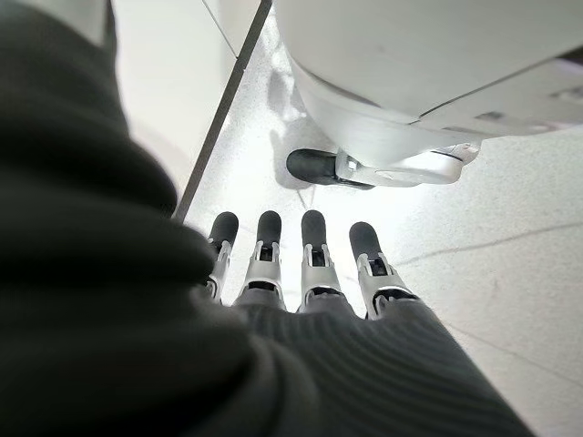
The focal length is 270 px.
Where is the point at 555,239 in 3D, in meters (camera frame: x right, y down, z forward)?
(0.471, 0.032, 0.432)

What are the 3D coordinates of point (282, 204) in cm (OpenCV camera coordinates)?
(3.1, -3.3, 54.6)

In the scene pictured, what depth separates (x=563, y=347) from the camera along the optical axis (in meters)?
0.435

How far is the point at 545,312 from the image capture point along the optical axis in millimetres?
439

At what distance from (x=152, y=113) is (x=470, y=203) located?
520 millimetres

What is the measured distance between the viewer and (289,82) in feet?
1.749

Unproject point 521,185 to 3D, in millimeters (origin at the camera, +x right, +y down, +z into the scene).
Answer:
(421, -59, 442)

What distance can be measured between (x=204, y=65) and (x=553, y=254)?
0.629 meters

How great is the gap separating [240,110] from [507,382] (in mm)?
698

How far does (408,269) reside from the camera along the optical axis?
49.1 centimetres

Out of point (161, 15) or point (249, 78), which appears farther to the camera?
point (249, 78)

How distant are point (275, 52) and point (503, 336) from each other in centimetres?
66.3

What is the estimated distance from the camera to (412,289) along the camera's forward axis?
1.608 ft

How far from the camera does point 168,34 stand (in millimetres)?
318

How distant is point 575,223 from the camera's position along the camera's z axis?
1.392ft

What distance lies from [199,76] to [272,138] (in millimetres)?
191

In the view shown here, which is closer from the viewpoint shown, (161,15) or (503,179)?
(161,15)

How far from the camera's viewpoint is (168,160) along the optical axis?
41.6 cm

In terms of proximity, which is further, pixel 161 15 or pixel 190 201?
pixel 190 201

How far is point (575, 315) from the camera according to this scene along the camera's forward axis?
1.408ft

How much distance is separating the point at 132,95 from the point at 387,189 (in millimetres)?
428
